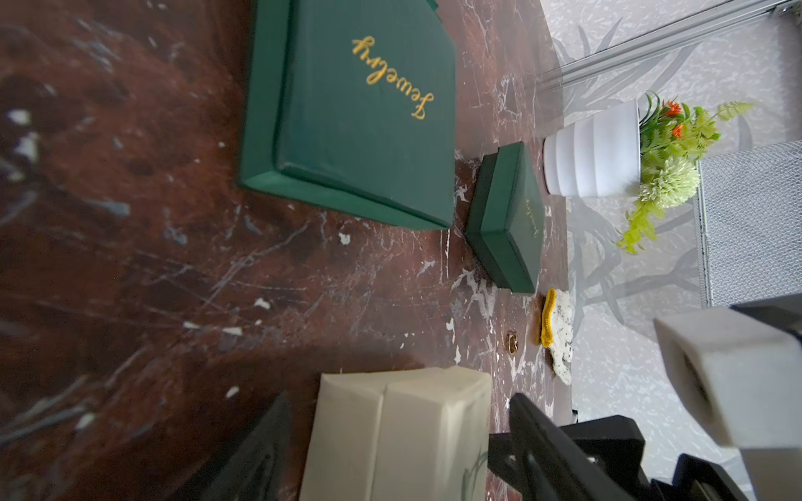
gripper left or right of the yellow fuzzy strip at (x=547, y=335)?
left
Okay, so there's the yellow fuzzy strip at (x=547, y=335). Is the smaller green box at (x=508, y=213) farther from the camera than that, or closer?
closer
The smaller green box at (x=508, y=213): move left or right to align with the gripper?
left
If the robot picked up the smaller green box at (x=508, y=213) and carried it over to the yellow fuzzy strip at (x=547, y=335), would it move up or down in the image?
down
